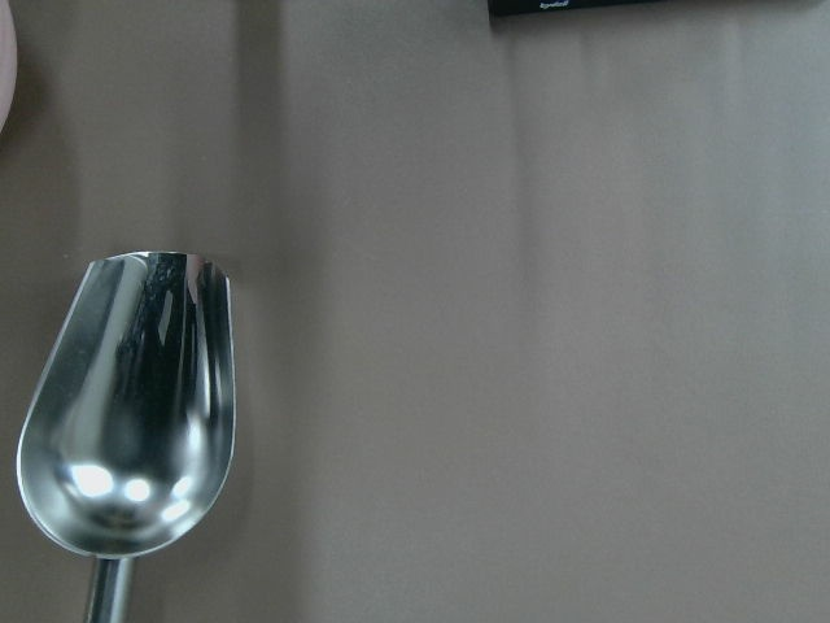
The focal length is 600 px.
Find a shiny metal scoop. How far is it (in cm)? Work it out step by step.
Position in the image: (130, 404)
Edge pixels: (84, 555), (198, 259)
Size in the image = sqrt((198 - 84)^2 + (555 - 259)^2) = 317 px
True size: about 14.7 cm
Depth = focal length * true size / size in the image = 600 * 14.7 / 317 = 27.8 cm
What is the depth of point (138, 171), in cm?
32.2
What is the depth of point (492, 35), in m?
0.332
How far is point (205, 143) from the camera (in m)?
0.324
